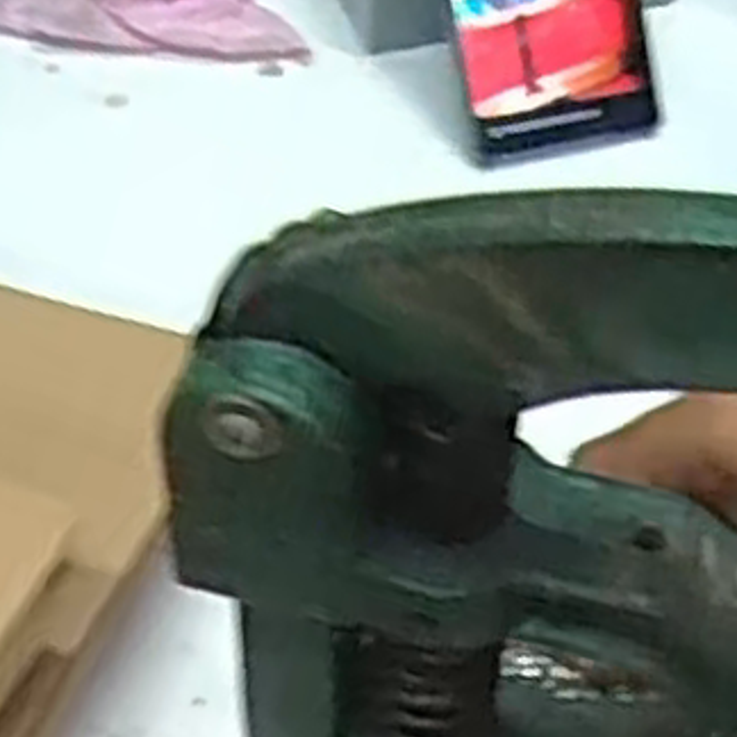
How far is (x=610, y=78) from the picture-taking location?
1.861ft

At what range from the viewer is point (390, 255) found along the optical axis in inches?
8.49

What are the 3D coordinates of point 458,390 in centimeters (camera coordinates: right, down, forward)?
(1.3, 0.3, 23.0)

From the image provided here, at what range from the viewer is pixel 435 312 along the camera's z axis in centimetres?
22.0

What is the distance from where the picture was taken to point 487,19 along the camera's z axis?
56.0 cm

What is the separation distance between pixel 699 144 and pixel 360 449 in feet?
1.264

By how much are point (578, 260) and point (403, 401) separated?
0.039 metres

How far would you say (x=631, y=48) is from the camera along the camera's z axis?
0.570 m

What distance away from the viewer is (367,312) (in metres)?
0.223

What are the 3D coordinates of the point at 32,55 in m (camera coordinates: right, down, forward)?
(-0.125, -0.117, 0.601)

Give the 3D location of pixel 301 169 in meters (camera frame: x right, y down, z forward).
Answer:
(-0.024, -0.074, 0.588)

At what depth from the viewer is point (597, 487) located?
25.8cm

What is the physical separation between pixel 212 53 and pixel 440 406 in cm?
40.2

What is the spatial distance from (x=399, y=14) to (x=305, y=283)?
1.289 feet

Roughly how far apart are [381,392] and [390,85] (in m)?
0.386

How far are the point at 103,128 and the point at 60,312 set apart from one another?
16.2cm

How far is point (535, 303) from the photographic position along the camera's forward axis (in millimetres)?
215

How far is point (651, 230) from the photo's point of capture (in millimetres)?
203
